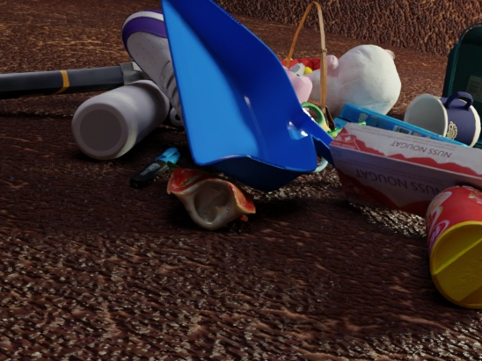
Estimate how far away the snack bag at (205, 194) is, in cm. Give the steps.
Edges: (178, 167), (233, 221)
Actual size across the view ≈ 7.2 cm
Size in pixels = √((233 - 178)² + (221 - 167)²) = 77 px
Focal length ≈ 810 px
Depth = focal length · actual size / size in pixels = 810 · 7.2 / 77 = 75.7 cm
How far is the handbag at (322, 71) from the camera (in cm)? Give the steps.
Edges: (315, 1), (327, 131)
Actual size across the view ≈ 16.9 cm
Size in pixels = √((327 - 315)² + (131 - 1)²) = 131 px
Depth = focal length · actual size / size in pixels = 810 · 16.9 / 131 = 104.5 cm
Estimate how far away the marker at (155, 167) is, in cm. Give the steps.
Edges: (133, 186), (178, 150)
Actual size across the view ≈ 6.0 cm
Size in pixels = √((178 - 133)² + (186 - 150)²) = 58 px
Depth = focal length · actual size / size in pixels = 810 · 6.0 / 58 = 83.8 cm
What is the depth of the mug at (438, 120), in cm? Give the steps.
Edges: (407, 106), (480, 131)
Actual size across the view ≈ 11.2 cm
Size in pixels = √((480 - 407)² + (131 - 106)²) = 77 px
Depth = focal length · actual size / size in pixels = 810 · 11.2 / 77 = 117.8 cm
